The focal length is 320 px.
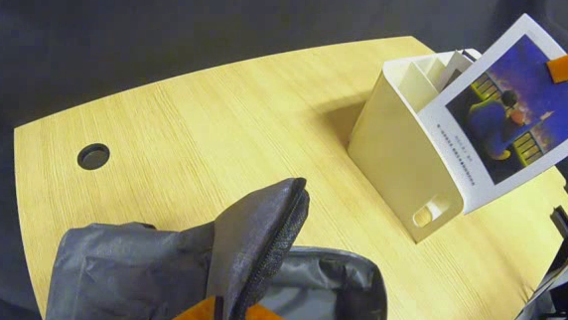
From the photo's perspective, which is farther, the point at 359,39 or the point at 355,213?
the point at 359,39

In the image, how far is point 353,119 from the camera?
2.054ft

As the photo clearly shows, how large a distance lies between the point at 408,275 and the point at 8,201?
790 millimetres

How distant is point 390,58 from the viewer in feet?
2.768

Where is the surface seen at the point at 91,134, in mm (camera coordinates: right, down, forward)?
(-328, -53, 473)

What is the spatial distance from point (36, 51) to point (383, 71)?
525 mm

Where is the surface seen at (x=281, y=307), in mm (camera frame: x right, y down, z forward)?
(4, 197, 340)

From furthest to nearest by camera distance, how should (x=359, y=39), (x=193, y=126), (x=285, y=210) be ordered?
(x=359, y=39) → (x=193, y=126) → (x=285, y=210)

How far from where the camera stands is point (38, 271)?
12.07 inches

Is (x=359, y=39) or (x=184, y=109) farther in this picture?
(x=359, y=39)

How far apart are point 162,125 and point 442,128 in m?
0.450

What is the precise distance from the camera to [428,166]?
404 mm

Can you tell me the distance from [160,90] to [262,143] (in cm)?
23.8

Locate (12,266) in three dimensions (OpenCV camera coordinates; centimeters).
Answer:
(-64.7, 29.9, 52.0)

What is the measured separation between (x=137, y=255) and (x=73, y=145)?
26.7 centimetres

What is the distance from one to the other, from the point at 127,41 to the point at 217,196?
12.96 inches

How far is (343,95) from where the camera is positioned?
0.670m

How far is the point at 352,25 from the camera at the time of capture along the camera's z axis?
0.741 meters

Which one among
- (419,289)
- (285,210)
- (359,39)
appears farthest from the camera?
(359,39)

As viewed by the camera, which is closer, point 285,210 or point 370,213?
point 285,210

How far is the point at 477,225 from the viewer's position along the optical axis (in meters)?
0.521

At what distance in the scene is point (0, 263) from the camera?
0.493 metres

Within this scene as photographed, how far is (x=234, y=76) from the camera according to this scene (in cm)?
64.3
